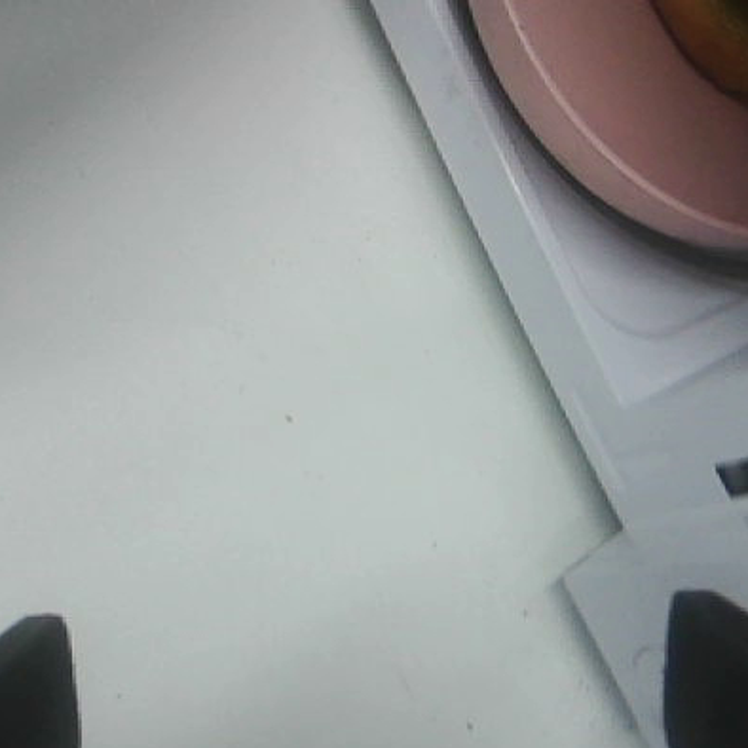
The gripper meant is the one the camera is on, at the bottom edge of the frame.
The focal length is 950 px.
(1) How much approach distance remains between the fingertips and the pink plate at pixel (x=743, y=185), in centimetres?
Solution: 23.5 cm
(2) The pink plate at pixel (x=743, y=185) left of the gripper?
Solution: No
